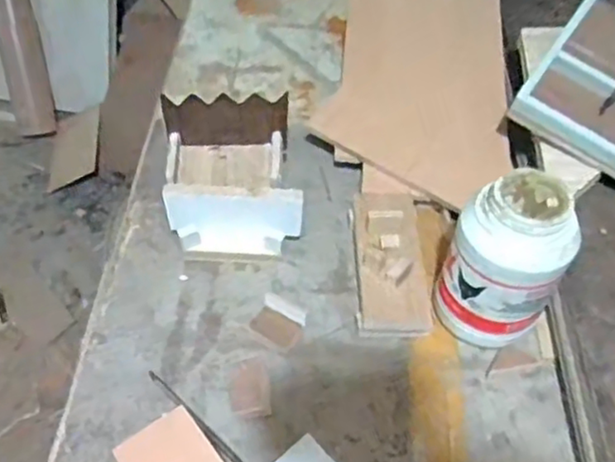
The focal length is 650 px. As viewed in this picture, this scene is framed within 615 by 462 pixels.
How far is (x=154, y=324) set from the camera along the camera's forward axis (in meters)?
0.620

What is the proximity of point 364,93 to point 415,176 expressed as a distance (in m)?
0.152

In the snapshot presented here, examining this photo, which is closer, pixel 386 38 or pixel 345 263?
pixel 345 263

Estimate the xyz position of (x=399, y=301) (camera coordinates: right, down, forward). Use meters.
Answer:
(0.086, 0.067, 0.615)

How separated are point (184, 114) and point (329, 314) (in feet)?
0.853

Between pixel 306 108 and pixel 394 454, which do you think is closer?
pixel 394 454

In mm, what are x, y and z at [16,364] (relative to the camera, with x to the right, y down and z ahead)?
(-695, 319, 1522)

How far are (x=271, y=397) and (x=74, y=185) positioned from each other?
153.7cm

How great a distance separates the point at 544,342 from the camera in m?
0.623

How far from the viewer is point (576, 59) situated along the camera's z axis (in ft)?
2.292

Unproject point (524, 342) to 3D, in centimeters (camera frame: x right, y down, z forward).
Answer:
(20.1, 10.4, 61.3)

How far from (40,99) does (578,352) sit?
6.442 ft

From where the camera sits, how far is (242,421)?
0.557 meters

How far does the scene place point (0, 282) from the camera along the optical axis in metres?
1.698

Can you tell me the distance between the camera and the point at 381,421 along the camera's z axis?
0.567m

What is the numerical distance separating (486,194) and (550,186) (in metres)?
0.054

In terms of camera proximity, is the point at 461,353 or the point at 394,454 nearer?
the point at 394,454

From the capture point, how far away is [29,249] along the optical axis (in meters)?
1.763

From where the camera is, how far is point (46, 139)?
2108mm

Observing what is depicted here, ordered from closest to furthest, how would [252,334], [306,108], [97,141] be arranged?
[252,334] → [306,108] → [97,141]

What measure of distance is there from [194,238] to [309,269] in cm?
12.3

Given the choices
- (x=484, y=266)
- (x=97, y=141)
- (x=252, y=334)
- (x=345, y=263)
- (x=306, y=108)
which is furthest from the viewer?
(x=97, y=141)

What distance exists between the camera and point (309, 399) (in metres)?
0.579
